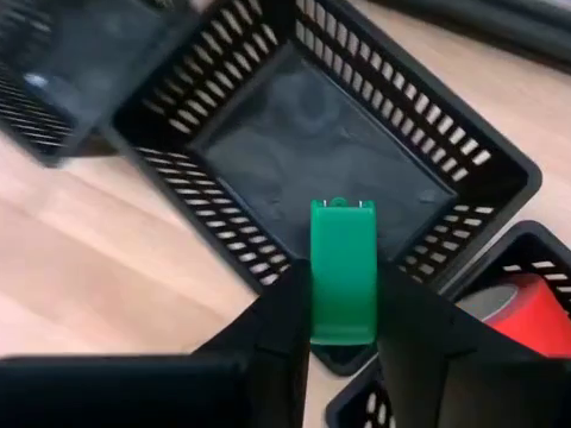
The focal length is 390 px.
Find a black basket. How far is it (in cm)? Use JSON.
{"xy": [288, 113], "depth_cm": 21.2}
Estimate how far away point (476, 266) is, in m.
0.146
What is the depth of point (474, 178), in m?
0.178
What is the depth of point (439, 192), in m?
0.200
